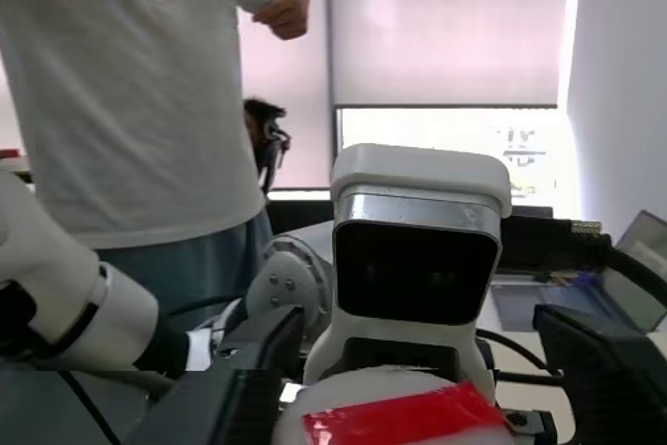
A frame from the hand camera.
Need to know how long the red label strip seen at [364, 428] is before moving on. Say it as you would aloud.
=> Three centimetres.
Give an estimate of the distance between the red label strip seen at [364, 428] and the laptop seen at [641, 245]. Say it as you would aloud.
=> One hundred fifteen centimetres.
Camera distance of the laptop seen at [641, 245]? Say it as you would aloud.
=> One hundred eight centimetres.
